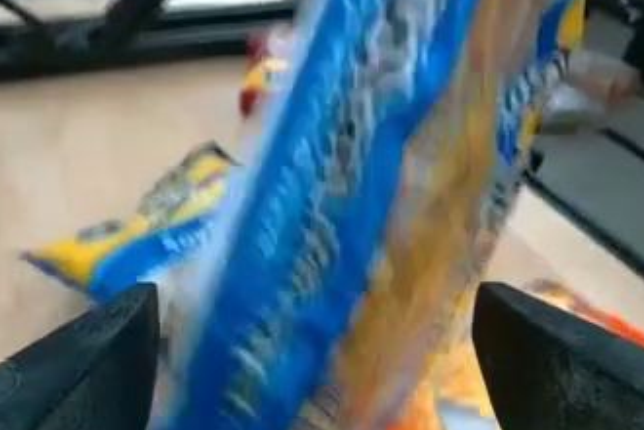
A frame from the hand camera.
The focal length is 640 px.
Switching sharp focus from the blue-yellow packet at (120, 253) to the blue-and-white plastic Maruchan noodle packet at (367, 202), should the focus distance move nearer or farther?
[A] nearer [B] farther
=> A
If the arm on the image's left takes whichever of the two is further left, which does it take, the blue-yellow packet at (120, 253) or the blue-and-white plastic Maruchan noodle packet at (367, 202)?
[A] the blue-yellow packet [B] the blue-and-white plastic Maruchan noodle packet
=> A
To correct an aim that landed on the blue-and-white plastic Maruchan noodle packet at (367, 202) when the blue-yellow packet at (120, 253) was the target, which way in the image should it move, right or left?
[A] right [B] left
=> B
